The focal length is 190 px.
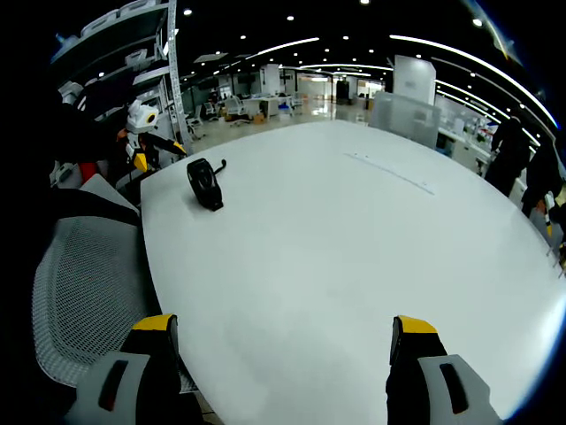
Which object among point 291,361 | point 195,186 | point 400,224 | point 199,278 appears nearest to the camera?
point 291,361

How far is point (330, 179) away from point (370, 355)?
326 millimetres

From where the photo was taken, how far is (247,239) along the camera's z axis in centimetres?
26.5

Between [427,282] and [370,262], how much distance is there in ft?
0.29

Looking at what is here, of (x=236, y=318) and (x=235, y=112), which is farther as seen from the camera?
(x=235, y=112)

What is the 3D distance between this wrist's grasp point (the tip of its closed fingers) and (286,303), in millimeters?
71

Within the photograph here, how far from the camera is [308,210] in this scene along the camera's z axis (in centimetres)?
30.5

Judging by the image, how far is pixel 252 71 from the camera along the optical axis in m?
4.47

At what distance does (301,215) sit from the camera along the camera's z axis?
0.30 m

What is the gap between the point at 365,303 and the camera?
7.22 inches

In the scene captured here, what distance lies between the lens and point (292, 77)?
4500 mm

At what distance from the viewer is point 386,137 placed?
0.62 metres

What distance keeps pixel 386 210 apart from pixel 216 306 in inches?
11.85

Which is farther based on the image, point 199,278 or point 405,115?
point 405,115

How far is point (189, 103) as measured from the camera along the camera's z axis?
13.101 ft

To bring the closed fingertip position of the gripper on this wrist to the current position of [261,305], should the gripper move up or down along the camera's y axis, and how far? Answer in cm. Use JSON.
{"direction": "down", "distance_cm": 2.6}

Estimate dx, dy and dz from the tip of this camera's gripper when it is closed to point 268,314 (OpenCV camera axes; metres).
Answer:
(-0.023, 0.034, 0.058)

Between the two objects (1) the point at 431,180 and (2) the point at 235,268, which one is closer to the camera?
(2) the point at 235,268

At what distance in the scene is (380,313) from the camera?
0.17m

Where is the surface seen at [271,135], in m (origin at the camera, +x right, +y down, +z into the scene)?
(-0.055, -0.326, 0.631)

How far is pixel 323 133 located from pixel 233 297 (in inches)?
25.27

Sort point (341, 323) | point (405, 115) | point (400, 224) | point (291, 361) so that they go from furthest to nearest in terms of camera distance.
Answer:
point (405, 115) > point (400, 224) > point (341, 323) > point (291, 361)

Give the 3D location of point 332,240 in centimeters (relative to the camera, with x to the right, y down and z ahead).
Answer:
(6.4, 2.1, 25.5)

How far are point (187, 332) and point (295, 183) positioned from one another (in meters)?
0.32

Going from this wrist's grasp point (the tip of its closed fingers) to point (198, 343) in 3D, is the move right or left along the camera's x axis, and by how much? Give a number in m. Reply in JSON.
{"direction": "left", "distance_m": 0.098}

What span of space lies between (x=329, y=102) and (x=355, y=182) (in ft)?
18.54

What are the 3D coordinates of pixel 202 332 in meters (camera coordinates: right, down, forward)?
(-0.091, 0.117, 0.165)
